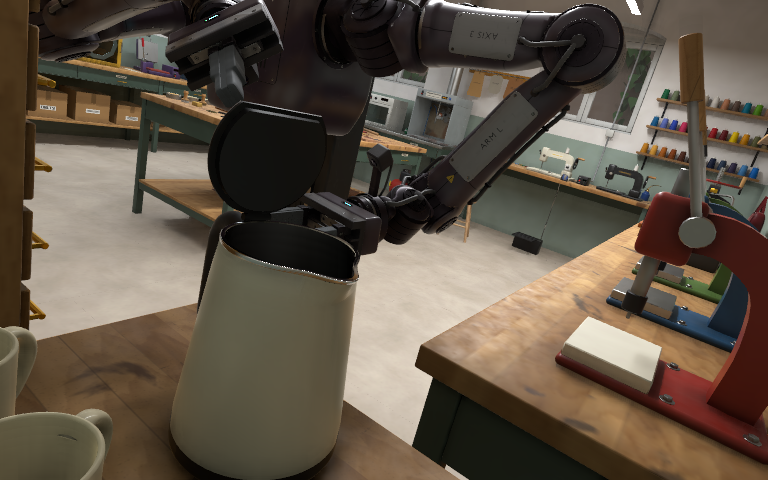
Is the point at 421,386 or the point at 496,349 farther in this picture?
the point at 421,386

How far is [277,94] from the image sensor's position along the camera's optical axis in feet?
2.580

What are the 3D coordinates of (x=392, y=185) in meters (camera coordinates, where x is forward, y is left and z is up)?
(6.278, -0.113, 0.723)

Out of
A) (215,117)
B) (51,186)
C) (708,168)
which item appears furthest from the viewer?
(708,168)

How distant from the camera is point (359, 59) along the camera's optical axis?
730mm

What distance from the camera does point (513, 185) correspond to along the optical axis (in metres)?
5.932

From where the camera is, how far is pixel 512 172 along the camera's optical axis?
587.2 centimetres

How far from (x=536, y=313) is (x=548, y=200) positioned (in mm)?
5075

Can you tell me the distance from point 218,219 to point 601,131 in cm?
562.1

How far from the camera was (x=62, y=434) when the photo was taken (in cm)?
30.2

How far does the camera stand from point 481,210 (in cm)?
620.4

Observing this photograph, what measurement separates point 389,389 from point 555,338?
4.606 feet

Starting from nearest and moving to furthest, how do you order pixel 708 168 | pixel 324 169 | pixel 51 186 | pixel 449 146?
pixel 324 169 → pixel 51 186 → pixel 708 168 → pixel 449 146

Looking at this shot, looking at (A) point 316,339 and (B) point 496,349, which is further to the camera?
(B) point 496,349

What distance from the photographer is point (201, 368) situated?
0.380 metres

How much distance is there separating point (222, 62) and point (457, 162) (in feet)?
1.108

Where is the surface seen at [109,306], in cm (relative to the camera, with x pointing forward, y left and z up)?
(224.1, 130.1, -31.5)

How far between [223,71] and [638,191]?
16.607 feet

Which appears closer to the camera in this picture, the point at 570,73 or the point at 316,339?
the point at 316,339

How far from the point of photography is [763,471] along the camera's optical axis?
0.605 metres

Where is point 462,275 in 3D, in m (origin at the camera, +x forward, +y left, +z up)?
(3.980, -0.661, -0.299)

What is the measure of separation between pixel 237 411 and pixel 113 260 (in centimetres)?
274.1

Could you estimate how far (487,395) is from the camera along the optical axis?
65.8 centimetres
